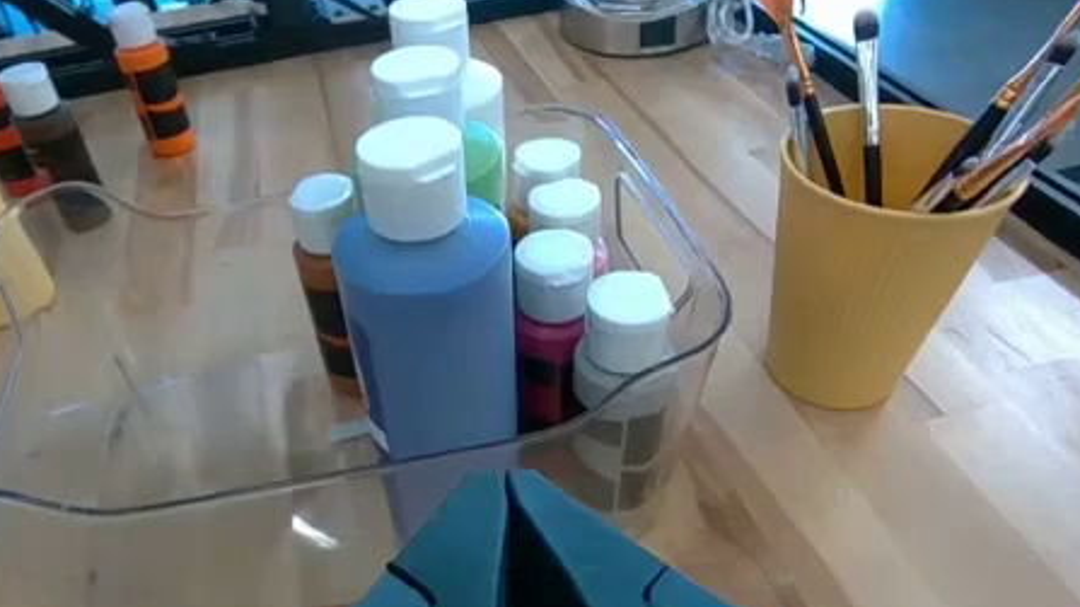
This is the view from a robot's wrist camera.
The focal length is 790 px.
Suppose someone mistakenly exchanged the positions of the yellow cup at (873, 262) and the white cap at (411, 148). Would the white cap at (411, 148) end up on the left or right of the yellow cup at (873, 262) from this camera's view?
Right.
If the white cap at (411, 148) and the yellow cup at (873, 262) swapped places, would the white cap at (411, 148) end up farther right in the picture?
Yes.
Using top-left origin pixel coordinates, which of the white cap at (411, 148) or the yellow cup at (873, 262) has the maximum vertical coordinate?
The yellow cup.
